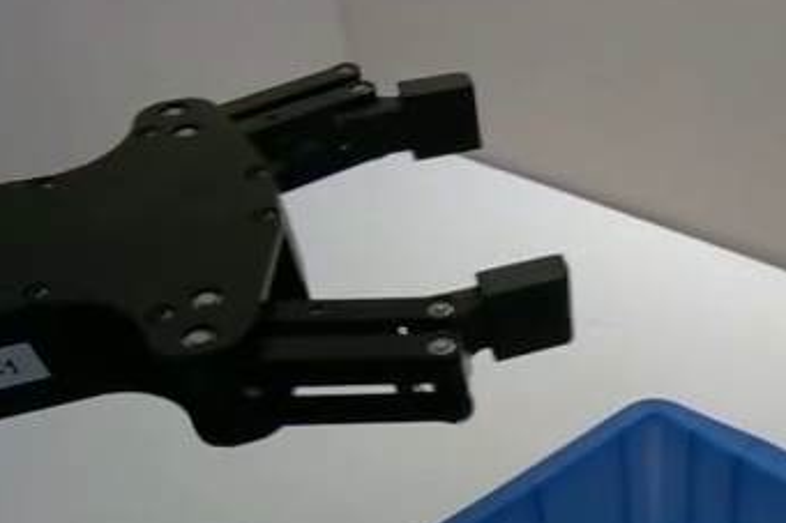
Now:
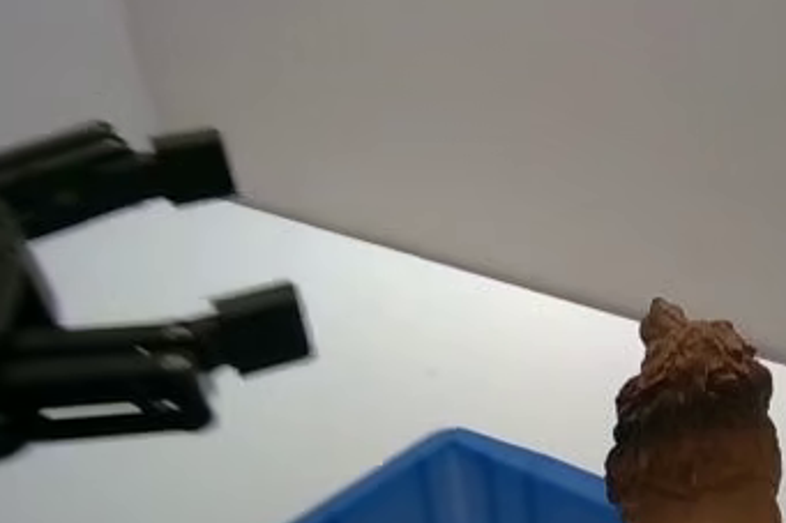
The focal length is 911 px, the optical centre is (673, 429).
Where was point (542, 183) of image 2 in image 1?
[734, 136]
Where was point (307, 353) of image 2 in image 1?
[570, 337]
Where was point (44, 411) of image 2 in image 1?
[299, 388]
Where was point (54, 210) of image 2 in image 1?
[301, 162]
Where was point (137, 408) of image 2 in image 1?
[393, 390]
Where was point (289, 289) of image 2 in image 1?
[559, 263]
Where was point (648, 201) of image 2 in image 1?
out of view
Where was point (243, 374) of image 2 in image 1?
[499, 356]
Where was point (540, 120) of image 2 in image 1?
[738, 69]
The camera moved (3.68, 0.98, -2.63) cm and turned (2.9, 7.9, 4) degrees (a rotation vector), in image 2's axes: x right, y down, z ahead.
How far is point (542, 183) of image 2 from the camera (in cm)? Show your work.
In image 1: (734, 136)
Lens distortion: small
Corrected for the turn = (734, 136) rotated by (-2.9, -7.9, -4) degrees = (590, 187)
Parallax in x = 590 - 542 = 48 px
Pixels from centre = 590 - 673 = -83 px
Depth = (focal length * move right - pixels from centre * move ahead) / parallax = (911 * 3.68 - (-83) * (-2.63)) / 48 = (3352.48 - 218.29) / 48 = 3134.19 / 48 = 65.3 cm
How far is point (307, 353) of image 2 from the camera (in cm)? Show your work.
In image 1: (570, 337)
Lens distortion: small
Corrected for the turn = (570, 337) rotated by (-2.9, -7.9, -4) degrees = (436, 394)
Parallax in x = 436 - 307 = 129 px
Pixels from centre = 436 - 673 = -237 px
Depth = (focal length * move right - pixels from centre * move ahead) / parallax = (911 * 3.68 - (-237) * (-2.63)) / 129 = (3352.48 - 623.31) / 129 = 2729.17 / 129 = 21.2 cm
